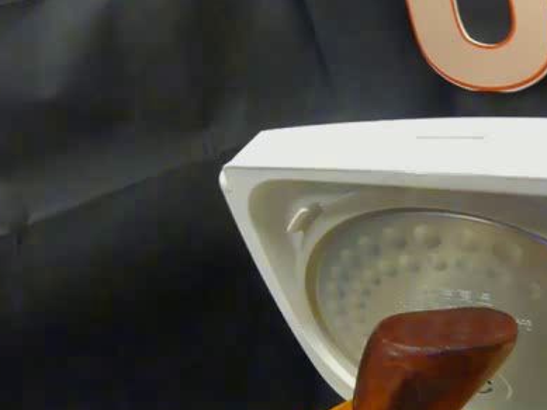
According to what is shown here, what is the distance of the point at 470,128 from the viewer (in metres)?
0.141

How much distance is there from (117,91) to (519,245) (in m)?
0.720

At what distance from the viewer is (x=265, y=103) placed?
83.0 centimetres

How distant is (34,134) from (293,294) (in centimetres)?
64.0

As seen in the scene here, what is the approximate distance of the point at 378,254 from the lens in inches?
6.78

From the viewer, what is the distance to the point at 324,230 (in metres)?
0.179

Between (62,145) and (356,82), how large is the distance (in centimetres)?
51.9

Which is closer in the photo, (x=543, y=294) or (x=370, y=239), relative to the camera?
(x=543, y=294)

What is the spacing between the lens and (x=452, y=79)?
0.549 metres

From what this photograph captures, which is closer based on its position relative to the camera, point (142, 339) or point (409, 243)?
point (409, 243)

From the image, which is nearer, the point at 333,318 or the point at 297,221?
the point at 297,221

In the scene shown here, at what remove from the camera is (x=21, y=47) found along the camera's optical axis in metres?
0.624

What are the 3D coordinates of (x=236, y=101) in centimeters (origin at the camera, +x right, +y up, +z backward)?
(-7.2, 21.1, -80.6)

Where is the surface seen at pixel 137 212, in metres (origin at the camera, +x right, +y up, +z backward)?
(-0.253, -0.016, -0.806)

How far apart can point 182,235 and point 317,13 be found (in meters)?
0.532

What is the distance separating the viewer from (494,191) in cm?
11.2

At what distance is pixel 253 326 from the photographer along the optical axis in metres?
0.976
